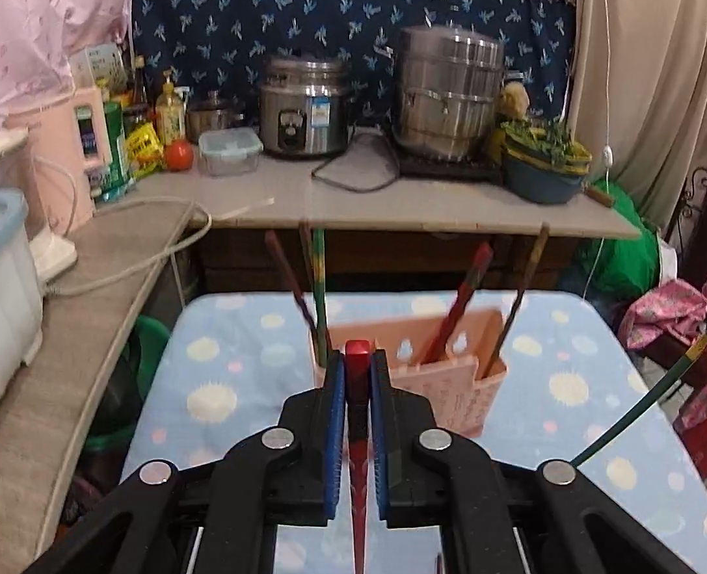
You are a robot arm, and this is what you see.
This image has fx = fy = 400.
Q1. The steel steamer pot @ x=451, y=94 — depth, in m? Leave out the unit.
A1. 0.821

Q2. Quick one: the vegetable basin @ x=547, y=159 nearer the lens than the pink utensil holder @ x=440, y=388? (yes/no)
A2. no

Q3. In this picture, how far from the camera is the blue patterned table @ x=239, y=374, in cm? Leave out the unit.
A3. 48.5

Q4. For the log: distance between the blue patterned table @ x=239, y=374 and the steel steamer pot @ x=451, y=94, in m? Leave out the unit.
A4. 0.742

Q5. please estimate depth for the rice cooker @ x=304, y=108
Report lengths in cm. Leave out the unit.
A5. 89.6

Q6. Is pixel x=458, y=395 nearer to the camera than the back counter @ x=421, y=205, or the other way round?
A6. pixel x=458, y=395

